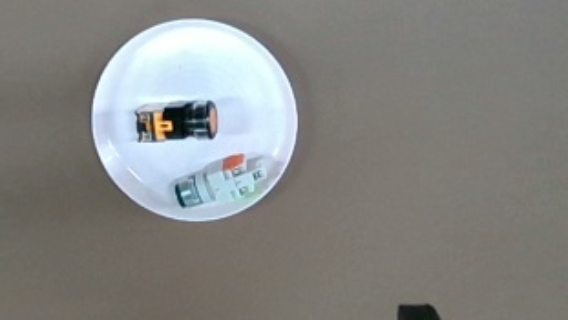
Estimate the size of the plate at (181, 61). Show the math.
Actual span ~ 18.5 cm
Edge pixels: (92, 119), (296, 119)
Apparent span = 296 - 92 = 204 px
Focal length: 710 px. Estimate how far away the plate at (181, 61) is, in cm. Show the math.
Distance from the camera = focal length * actual span / apparent span = 710 * 18.5 / 204 = 64.4 cm
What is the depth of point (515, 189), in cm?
64.6
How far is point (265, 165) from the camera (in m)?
0.641
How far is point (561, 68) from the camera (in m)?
0.629
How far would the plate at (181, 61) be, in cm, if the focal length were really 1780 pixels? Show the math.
Distance from the camera = focal length * actual span / apparent span = 1780 * 18.5 / 204 = 161.4 cm
